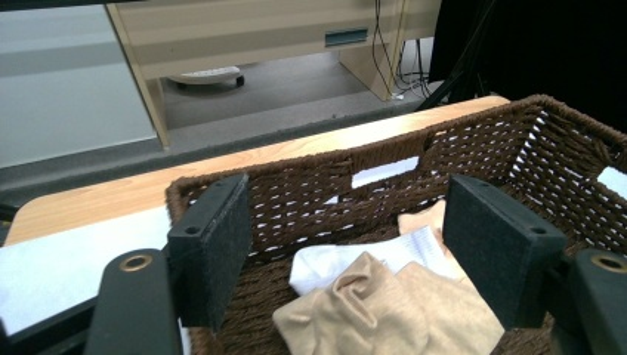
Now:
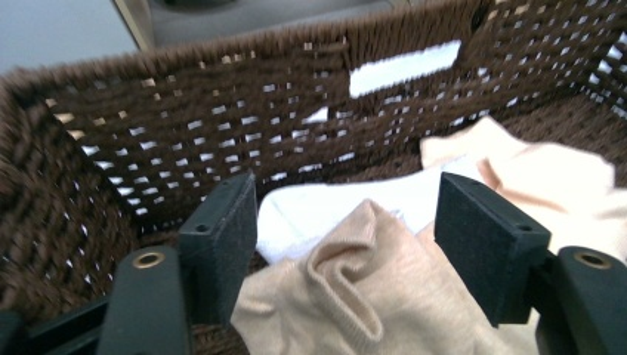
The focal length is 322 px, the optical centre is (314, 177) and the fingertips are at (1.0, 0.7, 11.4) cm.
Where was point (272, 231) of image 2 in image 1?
[302, 275]
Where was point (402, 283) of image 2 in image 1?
[387, 299]
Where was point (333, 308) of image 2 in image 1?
[348, 312]
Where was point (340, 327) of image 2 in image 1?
[352, 323]
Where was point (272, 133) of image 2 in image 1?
[304, 211]
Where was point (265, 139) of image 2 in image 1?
[299, 215]
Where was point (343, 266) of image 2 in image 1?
[353, 289]
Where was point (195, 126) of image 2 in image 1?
[260, 206]
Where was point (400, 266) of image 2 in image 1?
[385, 291]
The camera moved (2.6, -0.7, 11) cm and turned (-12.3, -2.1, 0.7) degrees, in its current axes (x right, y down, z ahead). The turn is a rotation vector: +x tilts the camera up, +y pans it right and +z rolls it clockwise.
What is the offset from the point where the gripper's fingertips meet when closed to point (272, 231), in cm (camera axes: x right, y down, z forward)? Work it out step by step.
Match in image 1: (302, 275)
Lens distortion: small
With the camera's turn undone = (302, 275) rotated by (12.3, 2.1, -0.7) degrees = (315, 203)
Shift in x = 315 - 272 = 43 px
Pixels from centre = 315 - 314 = 1 px
Depth = (focal length * move right - pixels from centre * move ahead) / shift = (322 * 2.6 - 1 * 11) / 43 = (837.2 - 11) / 43 = 826.2 / 43 = 19.2 cm
Right of the camera = (x - centre x) * depth / focal length = (272 - 314) * 19.2 / 322 = -2.5 cm
Down from the camera = (y - centre y) * depth / focal length = (231 - 177) * 19.2 / 322 = 3.2 cm
From the fingertips = (right, down, depth) - fingertips = (-2.5, 3.2, 19.2) - (1.0, 0.7, 11.4) = (-3.5, 2.5, 7.8) cm
Would closing now pinch that exact spot? no
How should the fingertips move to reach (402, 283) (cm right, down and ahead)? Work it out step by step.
Match in image 1: (387, 299)
Lens distortion: small
With the camera's turn undone = (387, 299) rotated by (12.3, 2.1, -0.7) degrees = (396, 225)
Shift in y = 225 - 283 = -58 px
Pixels from centre = 225 - 177 = 48 px
Depth = (focal length * move down - pixels from centre * move ahead) / shift = (322 * (-0.7) - 48 * 11) / (-58) = (-225.4 - 528) / (-58) = -753.4 / (-58) = 13.0 cm
Right of the camera = (x - centre x) * depth / focal length = (402 - 314) * 13.0 / 322 = 3.6 cm
Down from the camera = (y - centre y) * depth / focal length = (283 - 177) * 13.0 / 322 = 4.3 cm
From the fingertips = (right, down, depth) - fingertips = (3.6, 4.3, 13.0) - (1.0, 0.7, 11.4) = (2.6, 3.6, 1.6) cm
Would closing now pinch that exact spot? no
